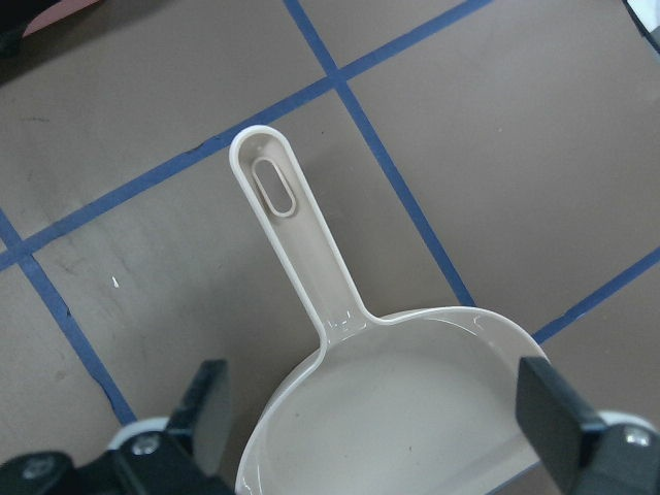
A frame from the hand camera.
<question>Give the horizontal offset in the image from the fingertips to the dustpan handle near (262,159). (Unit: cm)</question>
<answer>Left 6.5cm</answer>
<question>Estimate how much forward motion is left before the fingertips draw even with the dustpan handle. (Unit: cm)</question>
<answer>17.1cm</answer>
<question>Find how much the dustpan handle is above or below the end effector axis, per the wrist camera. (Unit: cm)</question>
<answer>Up 6.2cm</answer>
